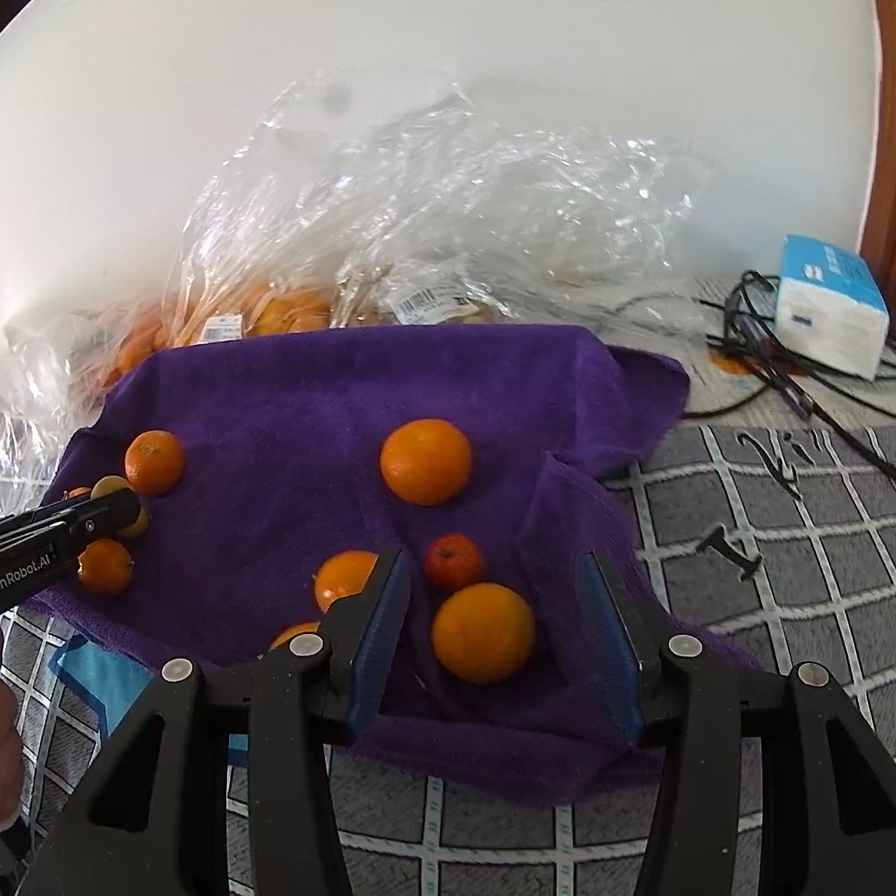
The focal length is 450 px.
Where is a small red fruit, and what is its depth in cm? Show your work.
Pixel: (454, 560)
Edges: (426, 574), (480, 550)
Size in pixels = √((480 - 426)² + (574 - 550)²) = 59 px
Actual size ≈ 2.2 cm
Depth = focal length × actual size / size in pixels = 450 × 2.2 / 59 = 16.8 cm
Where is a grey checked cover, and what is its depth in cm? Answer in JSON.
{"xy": [814, 533], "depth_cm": 16.8}
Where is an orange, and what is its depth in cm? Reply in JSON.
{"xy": [484, 631], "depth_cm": 13.1}
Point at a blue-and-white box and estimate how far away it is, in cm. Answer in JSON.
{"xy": [830, 304], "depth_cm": 23.2}
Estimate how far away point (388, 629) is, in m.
0.09
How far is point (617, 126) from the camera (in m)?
0.29
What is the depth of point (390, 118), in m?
0.28
